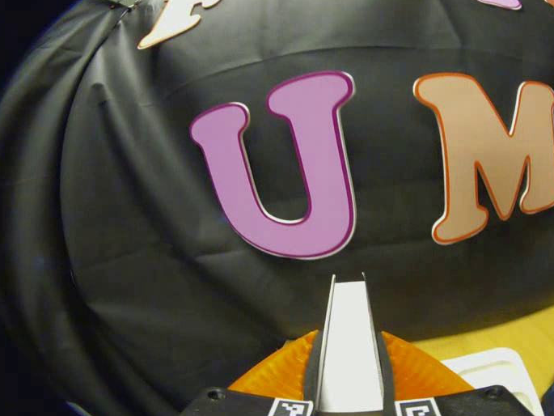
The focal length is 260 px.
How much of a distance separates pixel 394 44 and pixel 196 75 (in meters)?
0.368

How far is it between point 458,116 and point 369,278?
0.346 metres

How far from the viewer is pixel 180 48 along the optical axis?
450mm

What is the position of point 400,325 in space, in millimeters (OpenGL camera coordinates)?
(246, -288, -450)

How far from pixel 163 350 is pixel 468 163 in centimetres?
74.4

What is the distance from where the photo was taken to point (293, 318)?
519 millimetres

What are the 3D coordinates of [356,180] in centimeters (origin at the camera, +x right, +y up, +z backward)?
(11.8, 4.7, -37.4)

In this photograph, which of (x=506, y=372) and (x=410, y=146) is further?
(x=410, y=146)

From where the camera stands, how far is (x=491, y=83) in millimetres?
272

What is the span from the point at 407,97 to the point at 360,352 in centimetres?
38.6

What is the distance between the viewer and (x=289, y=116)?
12.87 inches

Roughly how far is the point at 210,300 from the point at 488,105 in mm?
683

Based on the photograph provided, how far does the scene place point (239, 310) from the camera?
0.547 metres

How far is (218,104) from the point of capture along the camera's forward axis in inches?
16.78

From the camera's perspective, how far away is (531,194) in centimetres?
29.8

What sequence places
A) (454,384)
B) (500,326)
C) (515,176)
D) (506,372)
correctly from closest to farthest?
(454,384) → (506,372) → (515,176) → (500,326)

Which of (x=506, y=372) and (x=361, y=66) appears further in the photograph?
(x=361, y=66)

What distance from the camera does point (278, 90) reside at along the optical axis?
1.050 ft

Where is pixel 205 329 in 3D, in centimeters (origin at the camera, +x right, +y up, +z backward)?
(-18.5, -30.4, -52.1)

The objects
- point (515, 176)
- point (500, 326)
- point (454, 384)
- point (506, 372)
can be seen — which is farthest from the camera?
point (500, 326)

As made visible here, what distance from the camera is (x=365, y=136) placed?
355 millimetres

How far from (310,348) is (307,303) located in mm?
401

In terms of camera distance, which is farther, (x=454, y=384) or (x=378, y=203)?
(x=378, y=203)
